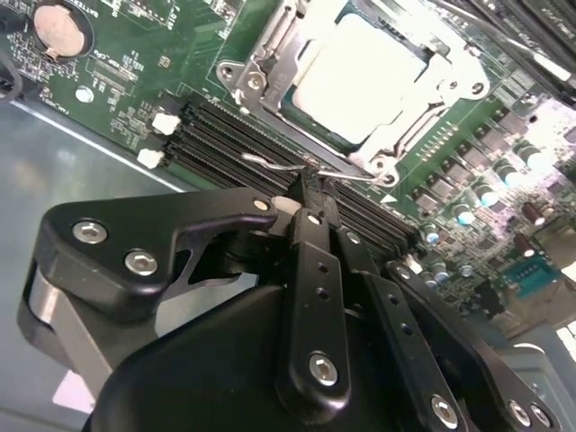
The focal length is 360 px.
Operator: Find the flat metal-topped cpu. Give the pixel, then the depth in centimeters.
Robot: (360, 77), 14.7 cm
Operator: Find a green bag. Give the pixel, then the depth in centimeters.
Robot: I can't see the green bag here.
